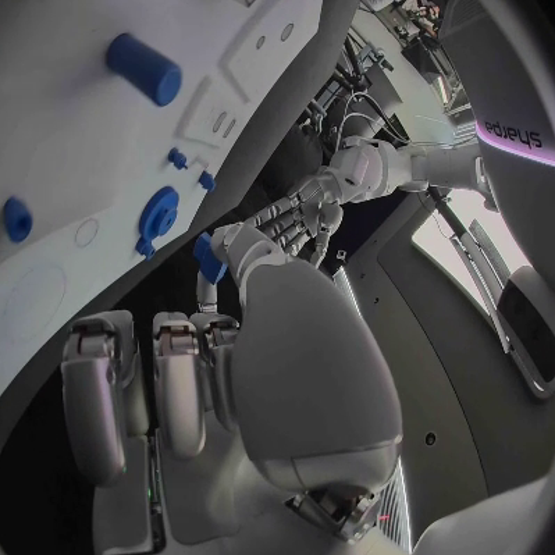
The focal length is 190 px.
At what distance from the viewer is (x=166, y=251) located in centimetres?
31.7

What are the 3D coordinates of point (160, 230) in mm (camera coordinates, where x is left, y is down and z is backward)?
(137, -48, -192)

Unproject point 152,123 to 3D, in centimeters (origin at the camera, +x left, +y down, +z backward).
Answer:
(8.8, -9.5, -10.2)

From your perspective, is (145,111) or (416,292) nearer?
(145,111)

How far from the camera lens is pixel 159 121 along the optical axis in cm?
10.8

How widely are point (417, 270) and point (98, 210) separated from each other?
2.61 meters

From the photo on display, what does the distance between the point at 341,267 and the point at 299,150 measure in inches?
89.63

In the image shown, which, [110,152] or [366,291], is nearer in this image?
[110,152]

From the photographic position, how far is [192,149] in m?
0.18

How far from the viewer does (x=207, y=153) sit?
227 mm

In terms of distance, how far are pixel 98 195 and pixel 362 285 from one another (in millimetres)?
2915

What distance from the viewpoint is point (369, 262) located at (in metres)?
2.78

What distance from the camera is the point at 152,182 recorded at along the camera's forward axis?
15.1cm

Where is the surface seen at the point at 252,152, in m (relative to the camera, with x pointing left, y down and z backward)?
(0.058, -0.262, -0.449)

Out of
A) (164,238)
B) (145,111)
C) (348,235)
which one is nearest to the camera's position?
(145,111)

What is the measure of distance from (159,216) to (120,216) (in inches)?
2.08

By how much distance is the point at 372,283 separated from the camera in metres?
2.52

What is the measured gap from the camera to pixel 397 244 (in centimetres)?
243.7

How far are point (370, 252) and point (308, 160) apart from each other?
2046 millimetres

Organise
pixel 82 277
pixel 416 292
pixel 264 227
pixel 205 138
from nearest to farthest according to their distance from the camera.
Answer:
pixel 82 277, pixel 205 138, pixel 264 227, pixel 416 292

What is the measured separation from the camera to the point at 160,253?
0.30m

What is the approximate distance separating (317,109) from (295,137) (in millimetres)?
301

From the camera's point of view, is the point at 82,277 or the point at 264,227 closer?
the point at 82,277
